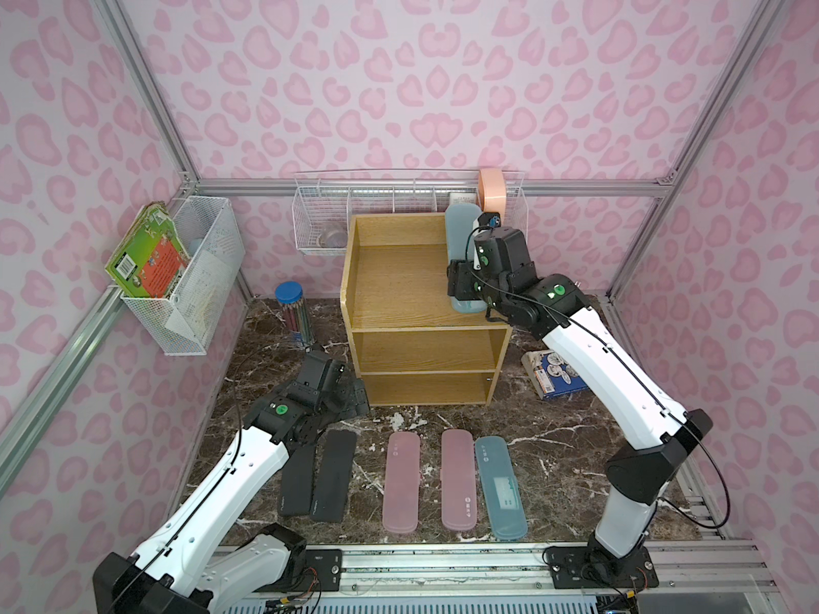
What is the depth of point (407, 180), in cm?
96.3
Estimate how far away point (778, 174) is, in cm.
72.3
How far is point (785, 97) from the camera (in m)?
0.70
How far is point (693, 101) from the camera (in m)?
0.84
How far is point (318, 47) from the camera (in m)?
0.77
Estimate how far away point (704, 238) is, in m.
0.91
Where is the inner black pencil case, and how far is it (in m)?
(337, 469), 0.869 m
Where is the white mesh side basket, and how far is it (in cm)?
(187, 321), 74.0 cm
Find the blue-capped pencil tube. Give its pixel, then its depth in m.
(289, 294), 0.970 m
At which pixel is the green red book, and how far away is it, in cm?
(150, 259), 73.4 cm
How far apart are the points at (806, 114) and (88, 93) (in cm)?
125.8
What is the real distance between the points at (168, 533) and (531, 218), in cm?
103.3
